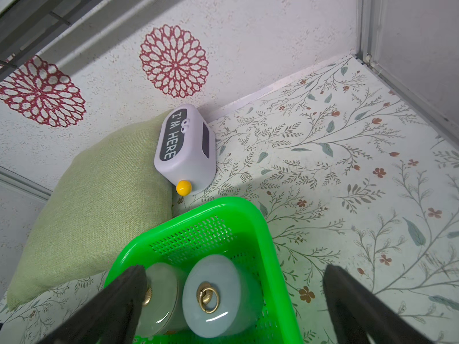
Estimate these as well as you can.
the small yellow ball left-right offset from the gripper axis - 10.4 cm to the left
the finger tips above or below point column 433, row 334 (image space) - above
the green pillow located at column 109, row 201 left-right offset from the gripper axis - 24.9 cm to the left
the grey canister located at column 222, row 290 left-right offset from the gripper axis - 1.4 cm to the left
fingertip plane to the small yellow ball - 26.6 cm
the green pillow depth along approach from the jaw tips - 24.8 cm
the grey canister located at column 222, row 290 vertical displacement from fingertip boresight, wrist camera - 11.5 cm down
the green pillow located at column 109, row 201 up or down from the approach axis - down
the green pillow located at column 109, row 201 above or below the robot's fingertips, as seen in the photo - above
